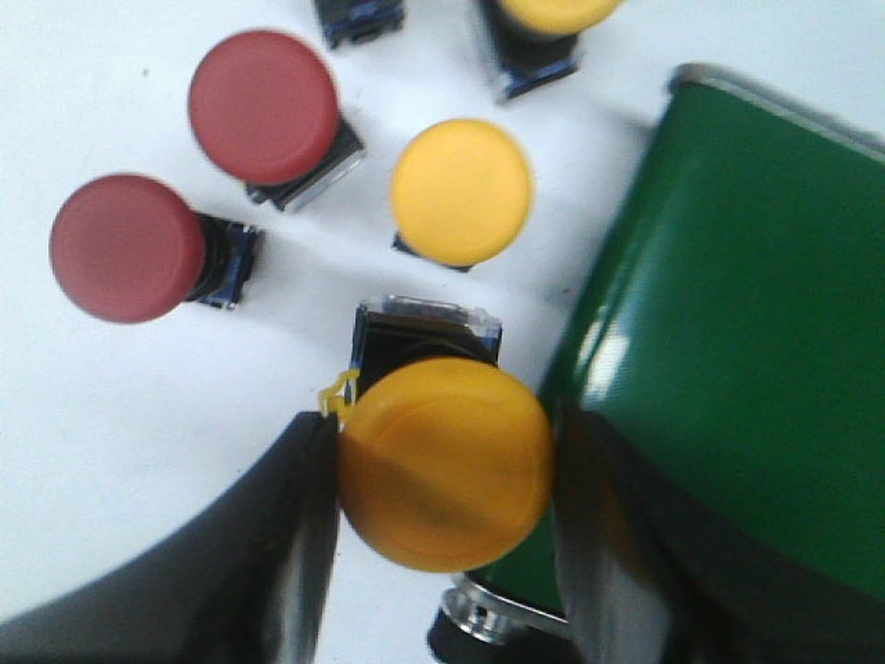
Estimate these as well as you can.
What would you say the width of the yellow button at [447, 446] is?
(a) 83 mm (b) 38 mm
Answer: b
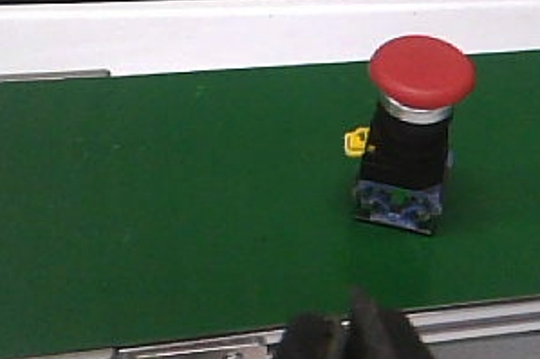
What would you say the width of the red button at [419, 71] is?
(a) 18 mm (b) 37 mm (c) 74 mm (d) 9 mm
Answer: b
